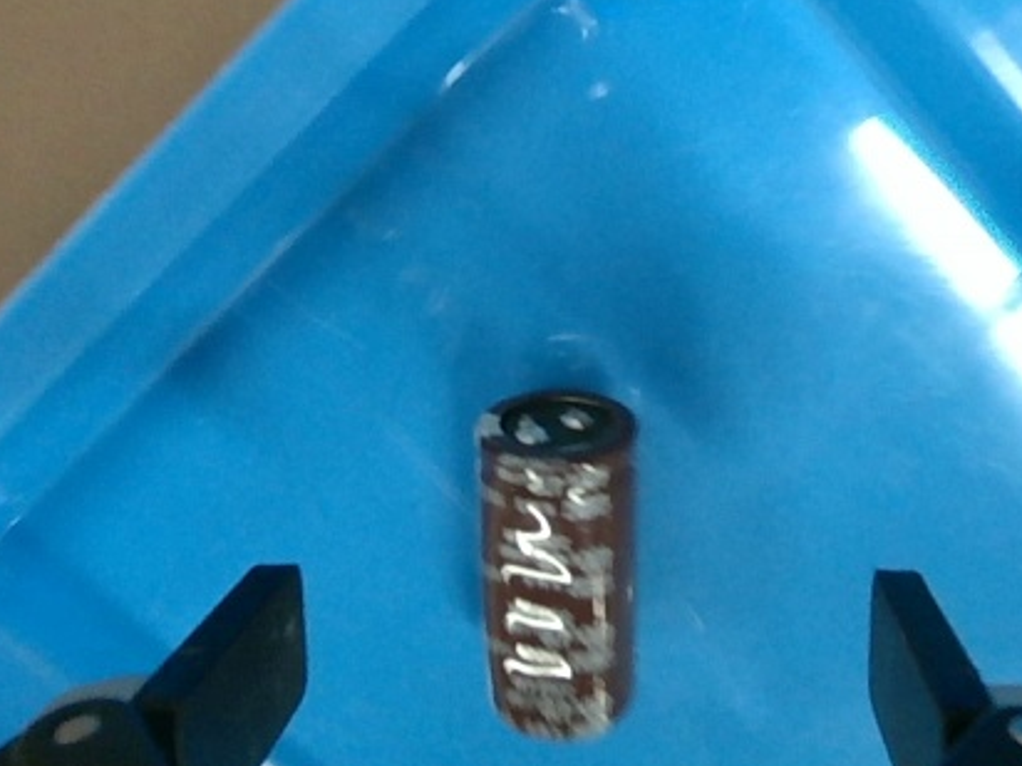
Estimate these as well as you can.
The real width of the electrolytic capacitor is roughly 1.1 inches.
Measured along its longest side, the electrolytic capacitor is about 2.8 inches.
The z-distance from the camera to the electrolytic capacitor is 7.0 inches.
